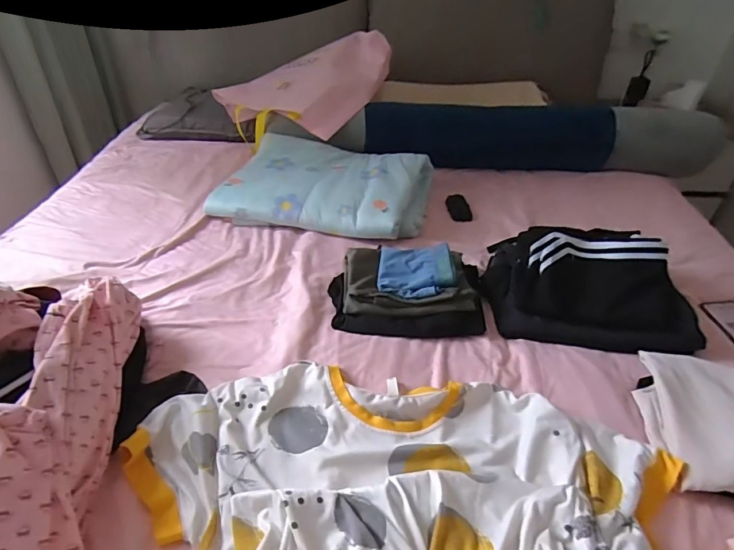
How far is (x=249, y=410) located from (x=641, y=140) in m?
1.31

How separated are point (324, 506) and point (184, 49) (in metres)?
1.95

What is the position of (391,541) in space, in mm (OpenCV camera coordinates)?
(26, 308, 528)

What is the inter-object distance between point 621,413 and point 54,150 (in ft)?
6.59

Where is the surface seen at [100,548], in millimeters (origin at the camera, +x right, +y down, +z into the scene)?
(-330, 338, 534)

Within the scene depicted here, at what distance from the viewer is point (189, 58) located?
1.89 meters

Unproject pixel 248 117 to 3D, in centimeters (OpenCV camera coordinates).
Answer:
(-37.7, -49.6, 140.0)

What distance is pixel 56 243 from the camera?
3.390ft

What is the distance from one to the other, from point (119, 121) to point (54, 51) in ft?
1.41

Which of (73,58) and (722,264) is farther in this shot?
(73,58)

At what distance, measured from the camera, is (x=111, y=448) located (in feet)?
1.92

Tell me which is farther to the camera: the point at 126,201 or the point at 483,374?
the point at 126,201

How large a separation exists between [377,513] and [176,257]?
72.2 centimetres

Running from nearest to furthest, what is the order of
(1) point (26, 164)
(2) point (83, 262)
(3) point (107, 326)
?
(3) point (107, 326) → (2) point (83, 262) → (1) point (26, 164)

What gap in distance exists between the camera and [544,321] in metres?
0.83

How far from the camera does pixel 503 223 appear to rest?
116.7 centimetres

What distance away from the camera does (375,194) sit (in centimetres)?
106.9

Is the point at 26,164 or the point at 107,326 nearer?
the point at 107,326

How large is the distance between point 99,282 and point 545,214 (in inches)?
39.99

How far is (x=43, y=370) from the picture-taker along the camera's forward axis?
21.88 inches

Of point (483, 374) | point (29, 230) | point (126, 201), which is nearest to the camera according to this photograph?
point (483, 374)

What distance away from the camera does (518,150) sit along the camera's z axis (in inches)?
54.64

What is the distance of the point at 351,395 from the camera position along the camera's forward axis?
684 mm
